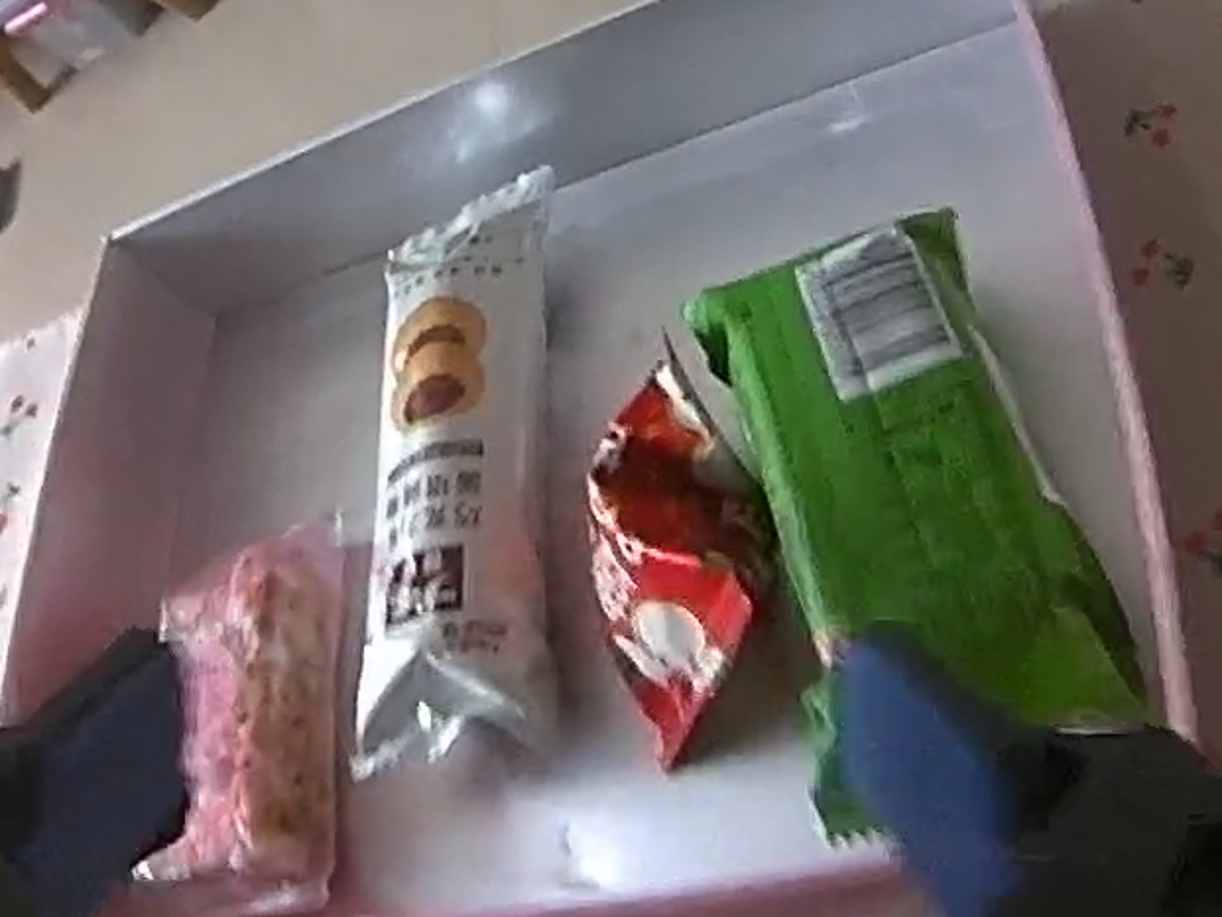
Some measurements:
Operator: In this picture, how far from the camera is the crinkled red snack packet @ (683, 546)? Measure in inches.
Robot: 9.8
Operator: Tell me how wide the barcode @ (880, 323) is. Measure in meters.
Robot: 0.022
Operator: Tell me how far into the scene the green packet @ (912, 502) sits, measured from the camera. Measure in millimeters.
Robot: 219
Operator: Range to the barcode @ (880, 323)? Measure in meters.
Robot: 0.241
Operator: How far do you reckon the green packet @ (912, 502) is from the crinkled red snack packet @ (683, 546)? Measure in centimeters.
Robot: 4.6
